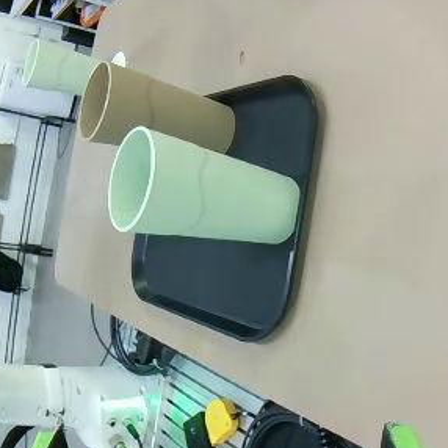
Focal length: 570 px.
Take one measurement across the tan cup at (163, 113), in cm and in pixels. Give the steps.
Real size: about 16.7 cm
Edges: (84, 99), (233, 126)
Apparent size = sqrt((233 - 84)^2 + (126 - 99)^2) = 151 px
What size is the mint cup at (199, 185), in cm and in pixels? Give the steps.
Real size: about 17.2 cm
Edges: (109, 177), (299, 195)
Apparent size = sqrt((299 - 109)^2 + (195 - 177)^2) = 191 px
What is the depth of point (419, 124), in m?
0.408
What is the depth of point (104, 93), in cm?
57.5
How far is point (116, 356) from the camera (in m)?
1.052
